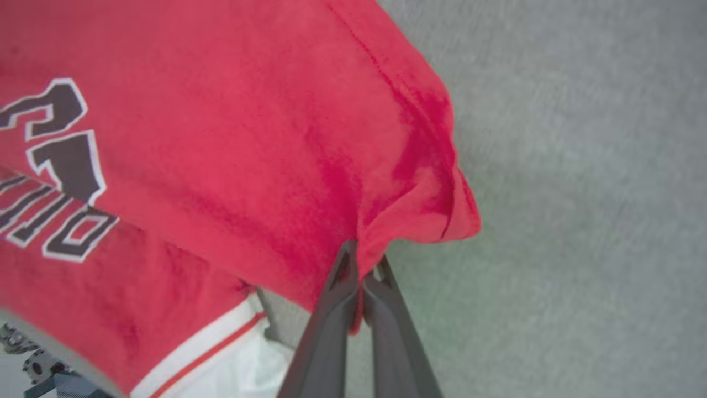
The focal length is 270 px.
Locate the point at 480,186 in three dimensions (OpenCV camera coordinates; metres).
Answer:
(0.062, -0.006, 0.131)

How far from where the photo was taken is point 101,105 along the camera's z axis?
0.467ft

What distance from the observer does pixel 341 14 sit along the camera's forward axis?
0.129 meters

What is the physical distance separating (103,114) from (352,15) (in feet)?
0.460

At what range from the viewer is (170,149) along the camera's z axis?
0.464ft

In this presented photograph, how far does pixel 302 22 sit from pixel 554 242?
0.161 m

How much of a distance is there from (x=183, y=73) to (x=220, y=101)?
0.025m

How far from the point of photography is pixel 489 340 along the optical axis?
0.137 m

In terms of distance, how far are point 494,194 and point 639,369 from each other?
0.121 meters

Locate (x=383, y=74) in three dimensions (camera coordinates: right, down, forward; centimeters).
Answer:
(1.4, -5.7, 12.6)

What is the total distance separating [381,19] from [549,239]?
0.131 meters

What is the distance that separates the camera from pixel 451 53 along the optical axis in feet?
0.426

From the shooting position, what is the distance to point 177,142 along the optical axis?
141 mm

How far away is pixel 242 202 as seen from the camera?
135mm

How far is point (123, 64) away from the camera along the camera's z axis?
0.141 meters

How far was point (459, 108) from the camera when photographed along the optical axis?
0.428 feet

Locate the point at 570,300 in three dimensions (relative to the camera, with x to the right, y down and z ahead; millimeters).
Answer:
(108, 50, 132)

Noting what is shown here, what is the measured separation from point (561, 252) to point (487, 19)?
0.118m
